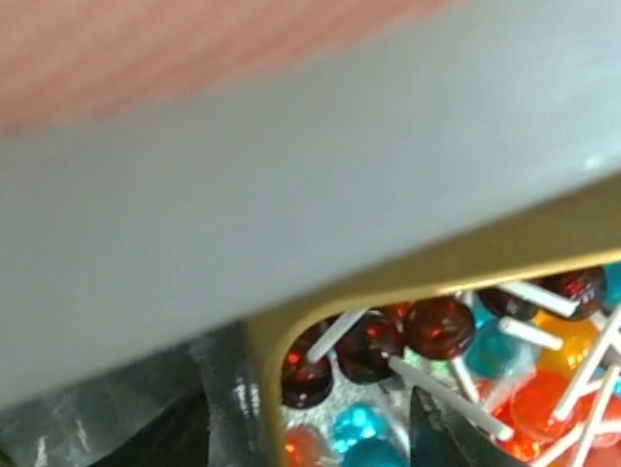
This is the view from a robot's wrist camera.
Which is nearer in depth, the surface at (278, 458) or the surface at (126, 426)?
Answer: The surface at (278, 458) is in front.
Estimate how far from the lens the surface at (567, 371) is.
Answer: Its depth is about 14.4 cm.
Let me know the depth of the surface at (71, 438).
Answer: Looks like 14.5 cm.
